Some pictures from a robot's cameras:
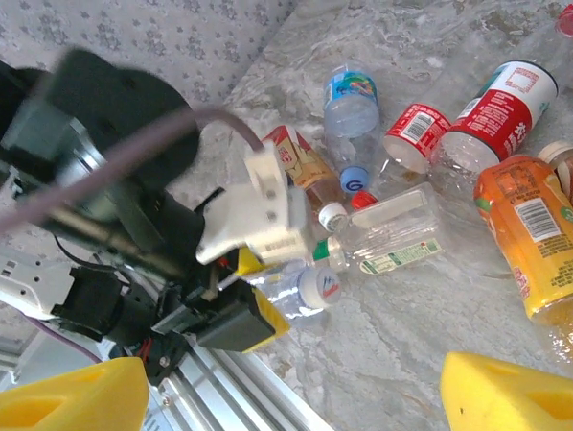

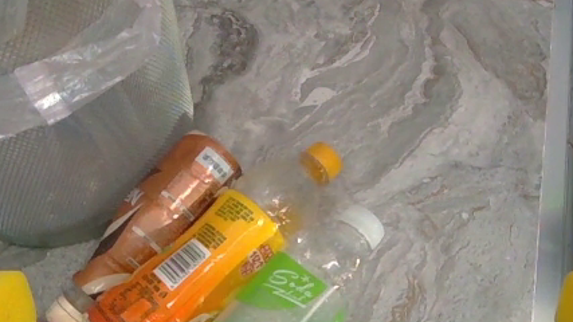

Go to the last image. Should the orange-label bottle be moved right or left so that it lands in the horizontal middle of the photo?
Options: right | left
right
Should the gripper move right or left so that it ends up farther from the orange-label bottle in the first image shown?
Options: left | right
left
